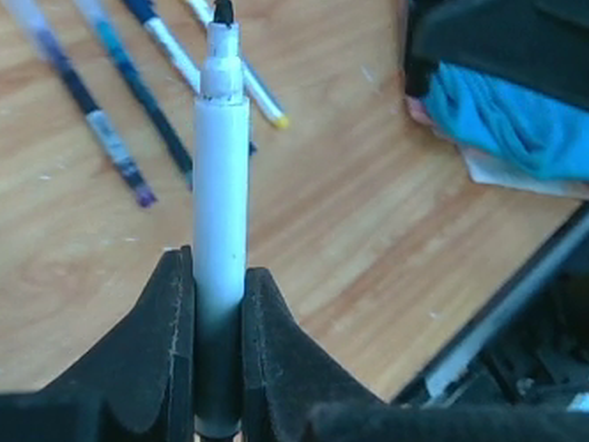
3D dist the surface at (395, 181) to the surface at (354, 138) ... 1.6 in
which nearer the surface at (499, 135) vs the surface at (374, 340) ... the surface at (374, 340)
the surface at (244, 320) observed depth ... 4.3 in
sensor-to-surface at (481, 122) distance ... 19.7 in
